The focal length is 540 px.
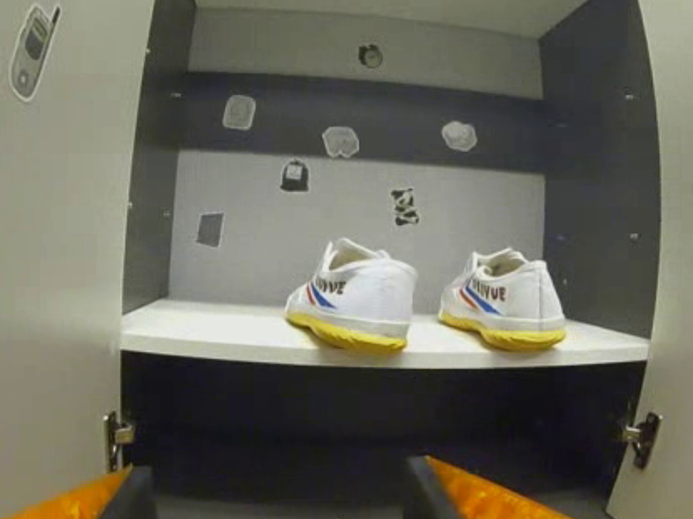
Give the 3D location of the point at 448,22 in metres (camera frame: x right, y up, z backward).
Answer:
(0.150, 0.366, -0.662)

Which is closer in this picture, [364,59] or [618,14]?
[618,14]

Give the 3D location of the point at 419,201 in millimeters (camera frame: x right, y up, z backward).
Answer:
(97, 86, -693)

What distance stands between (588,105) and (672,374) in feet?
1.199

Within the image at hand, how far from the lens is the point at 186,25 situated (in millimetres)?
589

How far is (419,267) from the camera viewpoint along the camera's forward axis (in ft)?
2.296

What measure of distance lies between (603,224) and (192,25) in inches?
23.08

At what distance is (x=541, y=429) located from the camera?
664 millimetres

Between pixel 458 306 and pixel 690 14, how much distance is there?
395mm

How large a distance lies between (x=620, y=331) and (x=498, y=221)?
0.255 meters

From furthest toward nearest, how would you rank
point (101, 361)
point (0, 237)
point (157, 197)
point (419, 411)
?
point (419, 411) → point (157, 197) → point (101, 361) → point (0, 237)

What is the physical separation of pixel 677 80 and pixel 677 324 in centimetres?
24.5

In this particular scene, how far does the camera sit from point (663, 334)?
0.428 metres

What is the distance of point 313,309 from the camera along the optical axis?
1.440 feet

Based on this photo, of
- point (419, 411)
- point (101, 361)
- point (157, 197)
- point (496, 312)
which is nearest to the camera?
point (101, 361)

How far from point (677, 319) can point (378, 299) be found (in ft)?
0.911

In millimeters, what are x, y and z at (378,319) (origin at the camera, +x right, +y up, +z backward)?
(23, -49, -381)

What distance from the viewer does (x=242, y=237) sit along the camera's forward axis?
0.668 m

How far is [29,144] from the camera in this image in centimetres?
20.9

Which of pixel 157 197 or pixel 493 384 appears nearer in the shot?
pixel 157 197

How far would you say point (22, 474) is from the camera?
209mm

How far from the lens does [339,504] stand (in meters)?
0.522

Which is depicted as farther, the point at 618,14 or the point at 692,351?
the point at 618,14
